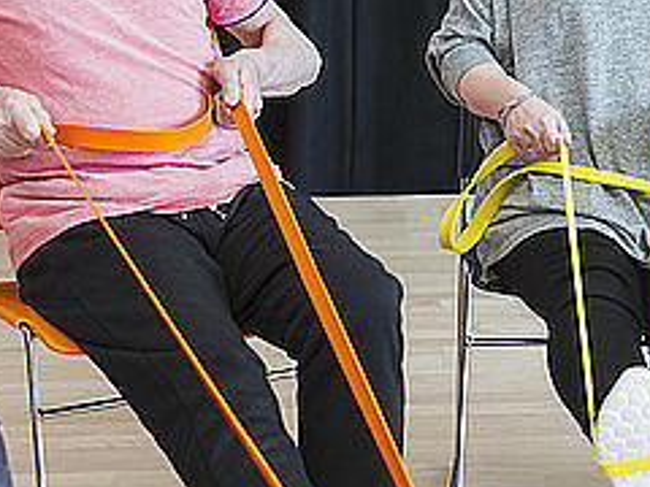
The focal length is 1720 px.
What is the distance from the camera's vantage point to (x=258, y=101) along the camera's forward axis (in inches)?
92.7

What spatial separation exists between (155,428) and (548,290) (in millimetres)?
567

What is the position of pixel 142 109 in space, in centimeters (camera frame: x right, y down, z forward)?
(-24, -18, 232)

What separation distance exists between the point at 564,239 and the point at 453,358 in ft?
3.75

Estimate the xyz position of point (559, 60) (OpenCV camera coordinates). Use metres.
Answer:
(0.33, -0.26, 2.44)

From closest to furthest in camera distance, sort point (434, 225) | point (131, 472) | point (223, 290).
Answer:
point (223, 290)
point (131, 472)
point (434, 225)

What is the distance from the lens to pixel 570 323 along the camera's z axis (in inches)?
88.0

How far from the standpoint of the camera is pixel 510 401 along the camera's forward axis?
3.19 meters

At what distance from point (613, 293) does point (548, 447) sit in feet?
2.41

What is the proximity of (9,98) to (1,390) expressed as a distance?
4.17 feet

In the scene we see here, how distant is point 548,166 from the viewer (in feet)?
7.71

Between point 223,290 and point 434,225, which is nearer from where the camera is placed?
point 223,290

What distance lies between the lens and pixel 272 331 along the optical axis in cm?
225

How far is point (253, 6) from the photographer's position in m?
2.49

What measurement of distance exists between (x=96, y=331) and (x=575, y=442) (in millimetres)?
1134

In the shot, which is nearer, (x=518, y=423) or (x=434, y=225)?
(x=518, y=423)

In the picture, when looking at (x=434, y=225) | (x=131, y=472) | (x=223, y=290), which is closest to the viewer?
(x=223, y=290)

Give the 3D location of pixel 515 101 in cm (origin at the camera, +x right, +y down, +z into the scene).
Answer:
(26, -19, 233)

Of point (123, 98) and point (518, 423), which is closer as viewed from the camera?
point (123, 98)

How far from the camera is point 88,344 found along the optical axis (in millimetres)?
2136

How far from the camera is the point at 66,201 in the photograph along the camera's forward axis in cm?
226

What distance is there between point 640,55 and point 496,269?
37 cm

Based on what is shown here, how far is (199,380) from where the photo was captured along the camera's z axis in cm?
204
